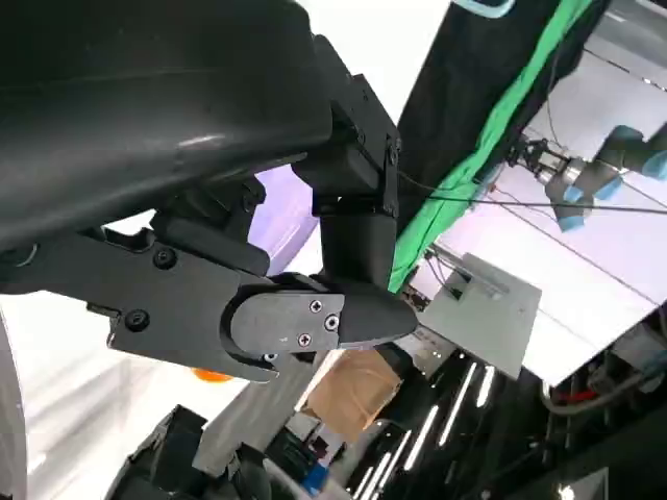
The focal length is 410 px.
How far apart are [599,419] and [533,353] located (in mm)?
2033

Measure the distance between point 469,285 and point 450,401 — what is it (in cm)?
471.2

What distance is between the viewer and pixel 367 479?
18.848 ft

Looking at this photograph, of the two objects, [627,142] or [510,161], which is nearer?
[627,142]

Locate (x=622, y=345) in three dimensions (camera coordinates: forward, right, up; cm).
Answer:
(349.3, 244.0, -81.1)

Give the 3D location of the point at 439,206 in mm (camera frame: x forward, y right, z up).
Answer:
(888, 216, 97)

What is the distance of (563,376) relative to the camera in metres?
2.227

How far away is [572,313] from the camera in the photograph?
6.874 ft

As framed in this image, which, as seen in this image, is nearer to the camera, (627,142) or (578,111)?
(627,142)

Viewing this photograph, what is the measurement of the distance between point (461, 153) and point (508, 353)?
2.554 feet

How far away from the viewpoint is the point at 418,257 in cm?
106.6

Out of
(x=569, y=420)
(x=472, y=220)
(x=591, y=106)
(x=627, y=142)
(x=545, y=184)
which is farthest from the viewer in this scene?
(x=569, y=420)

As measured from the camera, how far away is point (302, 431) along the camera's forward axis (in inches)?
255.14

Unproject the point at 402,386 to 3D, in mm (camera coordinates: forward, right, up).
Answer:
(2121, 329, -703)

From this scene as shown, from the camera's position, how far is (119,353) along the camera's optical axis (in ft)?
1.048

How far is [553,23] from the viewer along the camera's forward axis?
2.208ft

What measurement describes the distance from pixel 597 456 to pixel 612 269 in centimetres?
187.3

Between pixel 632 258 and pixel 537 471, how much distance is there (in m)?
2.789

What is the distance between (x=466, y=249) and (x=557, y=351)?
734 mm

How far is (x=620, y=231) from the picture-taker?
189.1 centimetres

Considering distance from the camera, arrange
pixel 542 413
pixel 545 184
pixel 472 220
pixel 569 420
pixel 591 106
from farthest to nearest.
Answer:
pixel 542 413 > pixel 569 420 > pixel 472 220 > pixel 591 106 > pixel 545 184

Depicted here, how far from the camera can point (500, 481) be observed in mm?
3879
